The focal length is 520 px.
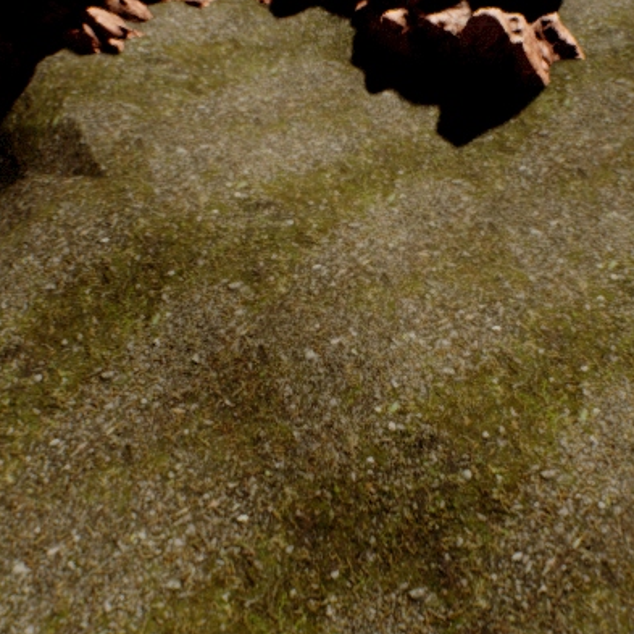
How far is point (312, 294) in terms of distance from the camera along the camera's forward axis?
554 centimetres

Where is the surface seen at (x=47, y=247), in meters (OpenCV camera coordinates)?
(-3.02, -0.85, 6.29)

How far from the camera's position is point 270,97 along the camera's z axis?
7.26m

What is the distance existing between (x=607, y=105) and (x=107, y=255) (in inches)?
263

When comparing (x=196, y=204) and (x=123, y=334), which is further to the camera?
(x=196, y=204)

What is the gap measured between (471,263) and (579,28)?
4714 millimetres

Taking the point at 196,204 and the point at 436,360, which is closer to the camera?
the point at 436,360

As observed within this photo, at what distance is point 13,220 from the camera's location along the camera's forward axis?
22.1 feet

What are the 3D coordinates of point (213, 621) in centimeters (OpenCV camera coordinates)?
(-80, 246, 482)

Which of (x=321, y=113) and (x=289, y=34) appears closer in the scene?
(x=321, y=113)

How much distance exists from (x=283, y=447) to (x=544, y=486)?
241 centimetres

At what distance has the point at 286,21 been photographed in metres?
8.24

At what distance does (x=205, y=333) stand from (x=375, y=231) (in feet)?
7.05

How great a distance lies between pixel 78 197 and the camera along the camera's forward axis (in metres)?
6.43

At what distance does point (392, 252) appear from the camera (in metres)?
5.75

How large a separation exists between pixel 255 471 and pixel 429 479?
1.61 m

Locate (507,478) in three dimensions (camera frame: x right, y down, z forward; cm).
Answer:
(173, 142, 469)

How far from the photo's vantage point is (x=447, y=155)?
21.4ft

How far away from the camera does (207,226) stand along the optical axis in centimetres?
606

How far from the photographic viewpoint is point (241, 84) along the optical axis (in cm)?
744

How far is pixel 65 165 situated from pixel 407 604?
6208 millimetres

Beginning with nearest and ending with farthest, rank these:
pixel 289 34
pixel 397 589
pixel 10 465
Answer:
pixel 397 589
pixel 10 465
pixel 289 34

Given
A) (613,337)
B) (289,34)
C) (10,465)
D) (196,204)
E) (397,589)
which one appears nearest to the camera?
(397,589)
